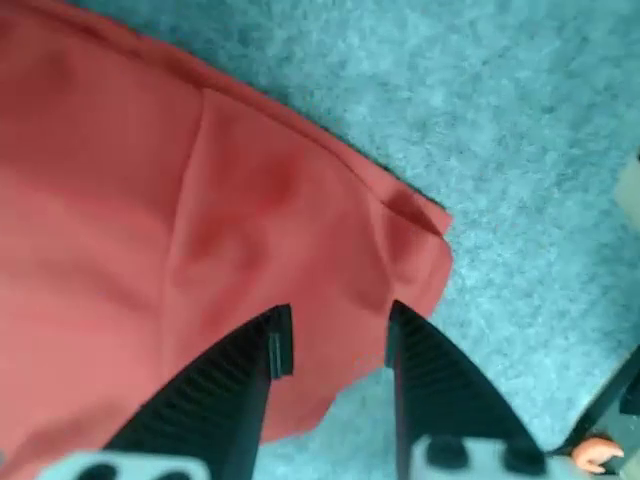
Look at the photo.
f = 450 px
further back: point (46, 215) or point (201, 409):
Point (46, 215).
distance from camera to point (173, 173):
5.2 inches.
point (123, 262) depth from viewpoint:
5.7 inches.
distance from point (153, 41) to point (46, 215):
2.4 inches.
